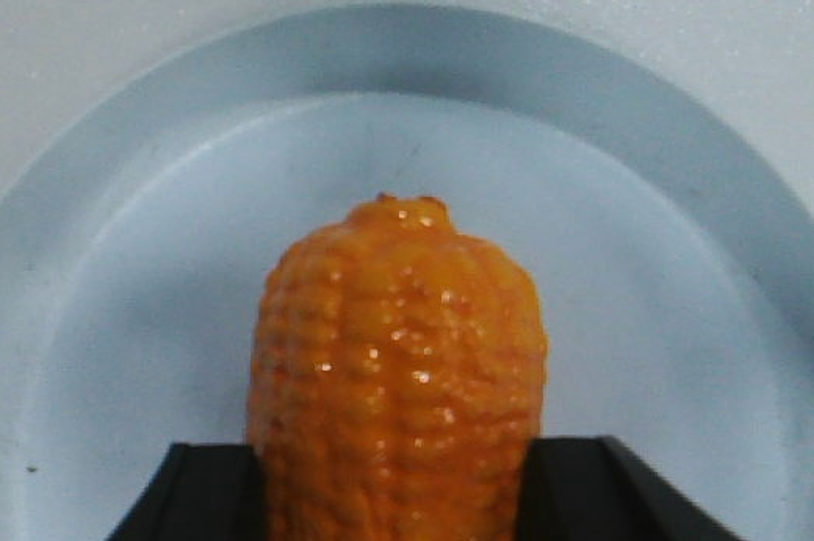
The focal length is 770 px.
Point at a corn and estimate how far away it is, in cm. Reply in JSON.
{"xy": [395, 402], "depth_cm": 10.2}
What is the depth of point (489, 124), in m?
0.155
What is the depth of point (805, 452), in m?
0.158
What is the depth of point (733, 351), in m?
0.159
